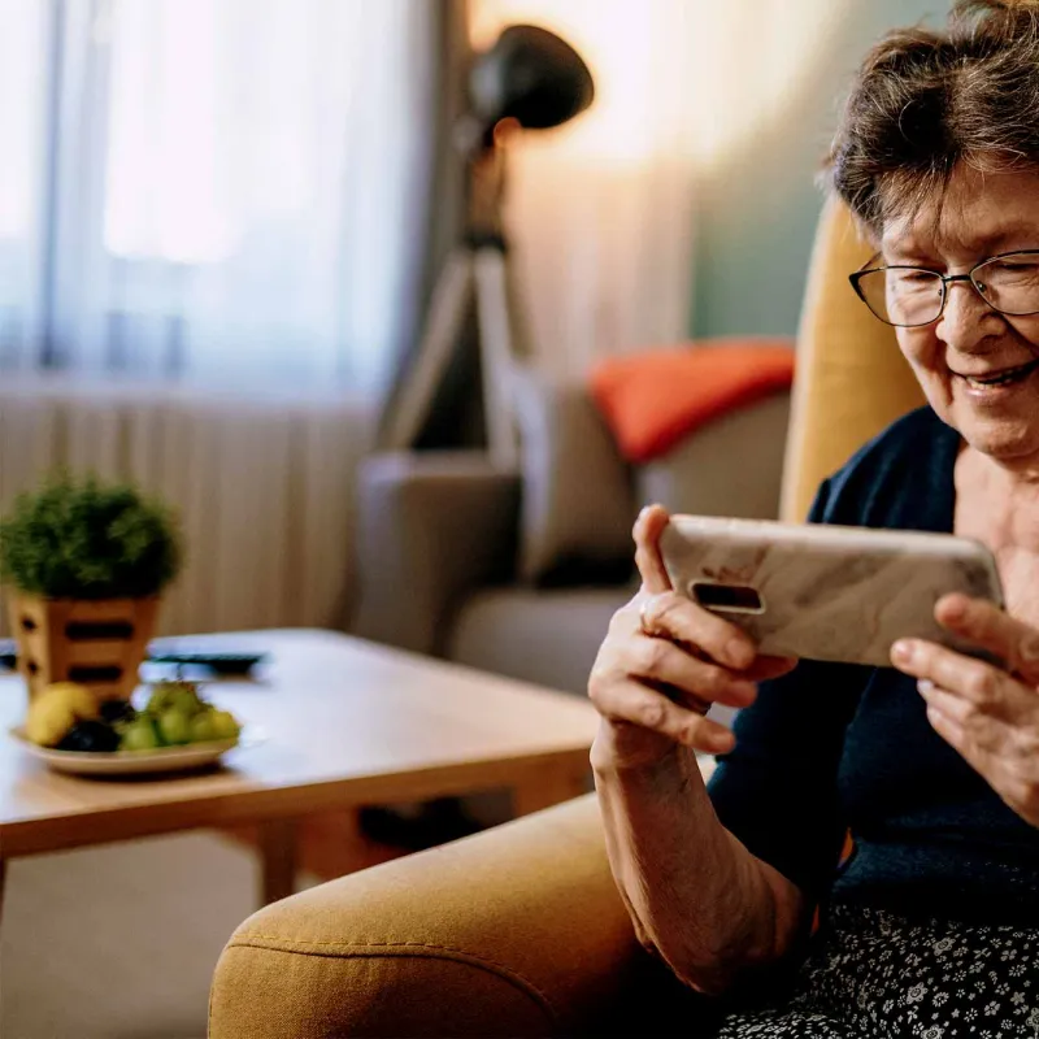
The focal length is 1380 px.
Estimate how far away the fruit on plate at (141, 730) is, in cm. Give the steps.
Edges: (120, 744), (161, 744)
Real size ≈ 3.5 cm
Size in the image = 161 - 120 = 41 px
Depth = focal length * real size / size in the image = 1380 * 3.5 / 41 = 117.8 cm
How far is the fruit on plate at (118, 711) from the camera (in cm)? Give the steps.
Edges: (100, 714), (135, 709)
Real size ≈ 3.2 cm
Size in the image = sqrt((135 - 100)^2 + (714 - 709)^2) = 35 px
Depth = focal length * real size / size in the image = 1380 * 3.2 / 35 = 126.2 cm
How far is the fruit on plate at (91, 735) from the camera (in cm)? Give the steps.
Edges: (57, 744), (119, 744)
Real size ≈ 5.4 cm
Size in the image = 119 - 57 = 62 px
Depth = focal length * real size / size in the image = 1380 * 5.4 / 62 = 120.2 cm
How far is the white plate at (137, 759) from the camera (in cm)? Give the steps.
Edges: (9, 735), (237, 747)
Real size ≈ 19.4 cm
Size in the image = sqrt((237 - 9)^2 + (747 - 735)^2) = 228 px
Depth = focal length * real size / size in the image = 1380 * 19.4 / 228 = 117.4 cm
